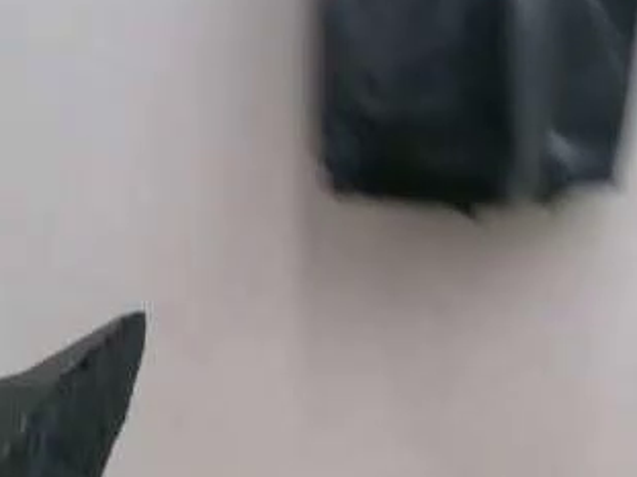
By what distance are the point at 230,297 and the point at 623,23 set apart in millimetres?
334

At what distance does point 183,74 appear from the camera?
0.464 meters

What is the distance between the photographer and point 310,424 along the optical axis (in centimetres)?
55.8

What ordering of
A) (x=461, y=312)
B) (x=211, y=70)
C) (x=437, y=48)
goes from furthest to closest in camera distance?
(x=461, y=312)
(x=211, y=70)
(x=437, y=48)

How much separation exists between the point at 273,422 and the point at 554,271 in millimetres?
265

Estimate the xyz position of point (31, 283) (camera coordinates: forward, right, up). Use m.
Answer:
(0.473, -0.200, -0.025)

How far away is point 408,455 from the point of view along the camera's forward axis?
591 mm

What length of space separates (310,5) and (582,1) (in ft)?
0.630

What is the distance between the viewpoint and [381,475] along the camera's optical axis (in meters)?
0.591

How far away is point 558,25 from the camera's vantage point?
17.84 inches

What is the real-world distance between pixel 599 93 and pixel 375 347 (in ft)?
0.749

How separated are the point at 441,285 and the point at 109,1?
29.8 centimetres

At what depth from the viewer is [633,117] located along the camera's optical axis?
0.556 metres

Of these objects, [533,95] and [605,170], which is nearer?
[533,95]

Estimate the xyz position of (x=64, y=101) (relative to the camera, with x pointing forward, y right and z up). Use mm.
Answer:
(451, -165, 66)

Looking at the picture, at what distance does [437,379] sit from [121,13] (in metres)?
0.334

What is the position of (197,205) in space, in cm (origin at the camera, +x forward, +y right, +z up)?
(48.8, -8.6, 1.6)

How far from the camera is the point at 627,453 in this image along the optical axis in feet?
2.162

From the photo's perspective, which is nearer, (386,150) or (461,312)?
(386,150)

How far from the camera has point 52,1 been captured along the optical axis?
0.435m

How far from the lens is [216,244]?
499 millimetres

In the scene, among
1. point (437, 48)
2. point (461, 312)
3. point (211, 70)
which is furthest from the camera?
point (461, 312)

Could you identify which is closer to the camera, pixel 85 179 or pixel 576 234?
pixel 85 179
